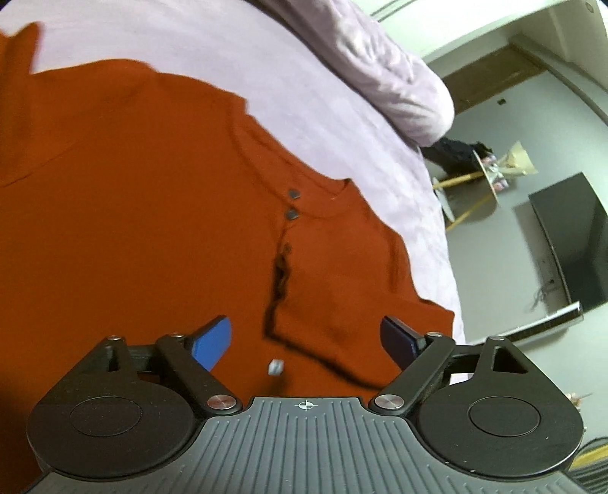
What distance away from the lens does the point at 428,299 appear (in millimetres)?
438

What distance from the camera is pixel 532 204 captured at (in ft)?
5.05

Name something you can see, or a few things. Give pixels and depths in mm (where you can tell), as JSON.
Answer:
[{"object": "dark TV", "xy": [570, 236]}, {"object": "rust-red buttoned cardigan", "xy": [144, 213], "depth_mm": 154}, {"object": "small side table", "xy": [483, 179]}]

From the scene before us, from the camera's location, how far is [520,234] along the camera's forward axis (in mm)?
1648

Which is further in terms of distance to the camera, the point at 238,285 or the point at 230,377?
the point at 238,285

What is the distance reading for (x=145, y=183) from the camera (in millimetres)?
161

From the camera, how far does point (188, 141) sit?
0.20 m

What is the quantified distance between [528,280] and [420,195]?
5.094 feet

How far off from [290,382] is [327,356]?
46 mm

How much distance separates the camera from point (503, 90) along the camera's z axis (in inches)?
84.98

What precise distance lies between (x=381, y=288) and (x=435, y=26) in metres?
2.04

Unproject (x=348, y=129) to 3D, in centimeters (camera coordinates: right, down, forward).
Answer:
(7.8, -21.8, 46.9)

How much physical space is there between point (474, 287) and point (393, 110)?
1615 mm

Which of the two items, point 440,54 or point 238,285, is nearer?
point 238,285

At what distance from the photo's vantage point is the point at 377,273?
0.33 meters

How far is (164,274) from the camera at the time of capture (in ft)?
0.50

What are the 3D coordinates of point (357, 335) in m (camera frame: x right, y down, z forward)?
(0.051, 0.079, 0.261)

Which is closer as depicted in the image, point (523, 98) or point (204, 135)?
point (204, 135)
